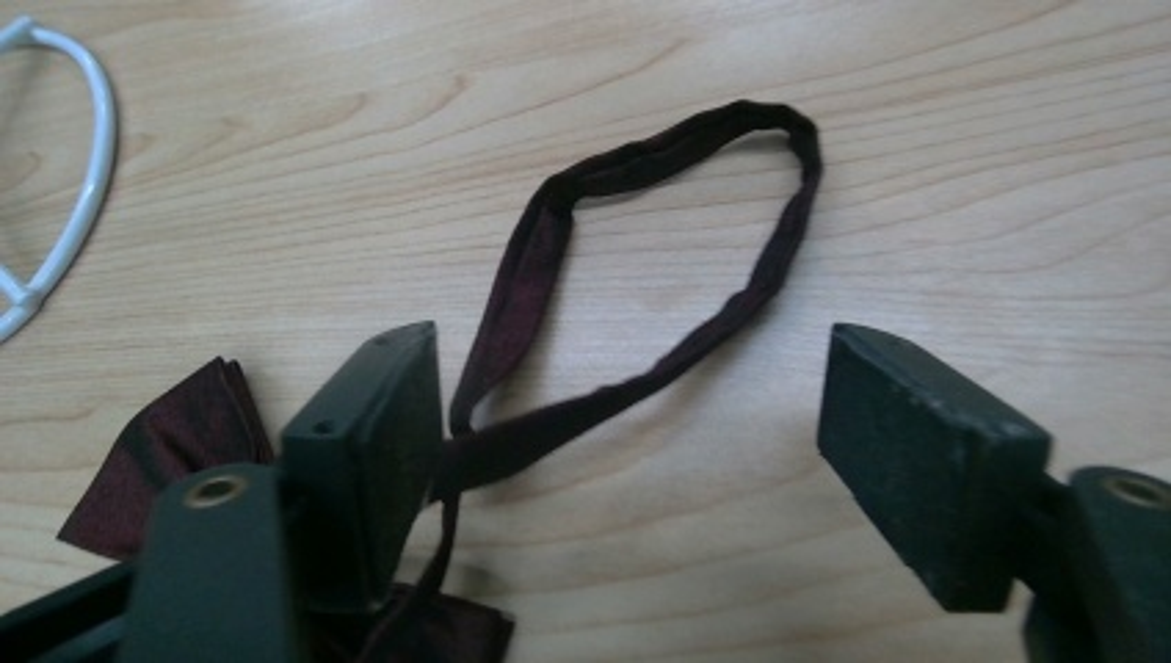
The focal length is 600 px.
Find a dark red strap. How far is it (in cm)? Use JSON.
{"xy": [490, 454], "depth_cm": 13.9}
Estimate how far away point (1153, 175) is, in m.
0.127
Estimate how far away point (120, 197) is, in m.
0.202
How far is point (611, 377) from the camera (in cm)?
14.6
